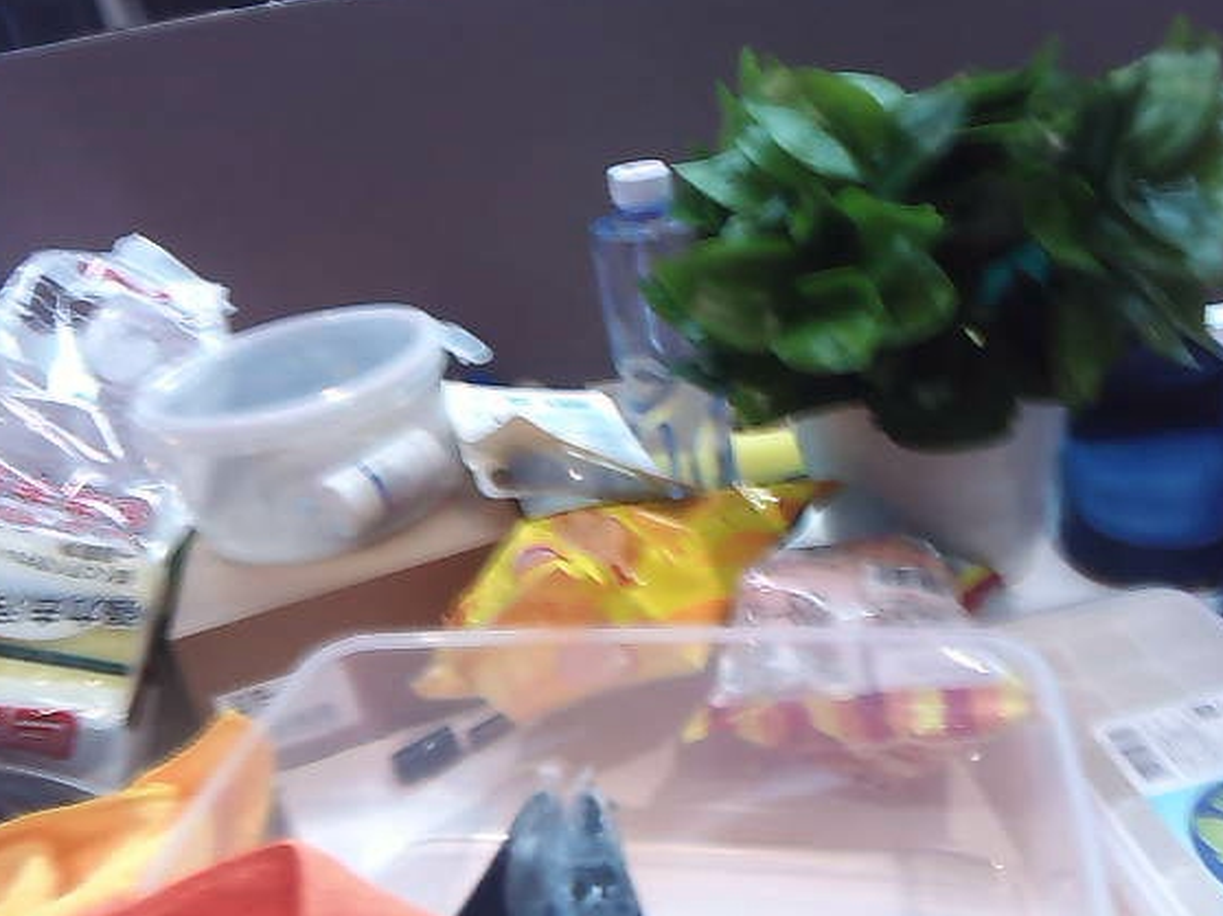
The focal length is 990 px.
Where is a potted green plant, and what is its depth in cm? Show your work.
Pixel: (967, 264)
Endpoints: (671, 322), (1213, 289)
Apparent size = √((1213 − 671)² + (322 − 289)²) = 543 px
True size ≈ 22.4 cm
Distance = focal length × true size ÷ apparent size = 990 × 22.4 ÷ 543 = 40.8 cm
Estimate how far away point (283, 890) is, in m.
0.27
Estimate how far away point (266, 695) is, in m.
0.48
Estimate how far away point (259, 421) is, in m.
0.47
